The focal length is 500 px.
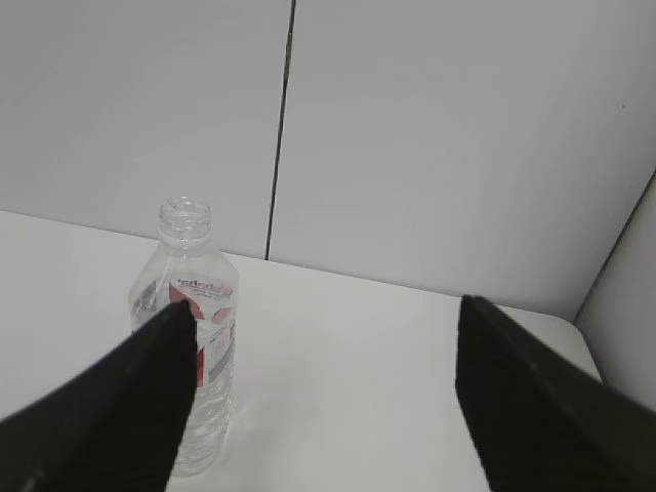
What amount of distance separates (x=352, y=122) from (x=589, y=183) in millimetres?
258

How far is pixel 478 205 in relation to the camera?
559 millimetres

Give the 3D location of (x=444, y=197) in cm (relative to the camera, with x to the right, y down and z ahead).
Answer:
(12.6, -3.4, 55.7)

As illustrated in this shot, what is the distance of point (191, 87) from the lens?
0.52m

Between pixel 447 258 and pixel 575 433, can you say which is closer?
pixel 575 433

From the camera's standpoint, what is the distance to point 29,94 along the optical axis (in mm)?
544

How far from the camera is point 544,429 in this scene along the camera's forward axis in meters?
0.07

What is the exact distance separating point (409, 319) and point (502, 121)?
0.24m

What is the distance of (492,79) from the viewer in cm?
48.2

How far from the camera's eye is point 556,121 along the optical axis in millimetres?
499

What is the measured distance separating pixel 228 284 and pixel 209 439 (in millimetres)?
136

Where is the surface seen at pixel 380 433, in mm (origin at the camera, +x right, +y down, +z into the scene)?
(45, 183, 451)

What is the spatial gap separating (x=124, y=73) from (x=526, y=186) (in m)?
0.43

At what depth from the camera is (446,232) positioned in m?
0.58

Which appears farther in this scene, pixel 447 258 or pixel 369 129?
pixel 447 258

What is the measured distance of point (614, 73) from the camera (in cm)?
46.8

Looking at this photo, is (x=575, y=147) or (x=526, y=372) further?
(x=575, y=147)

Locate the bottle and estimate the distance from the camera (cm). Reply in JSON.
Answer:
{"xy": [208, 309], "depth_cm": 30.8}
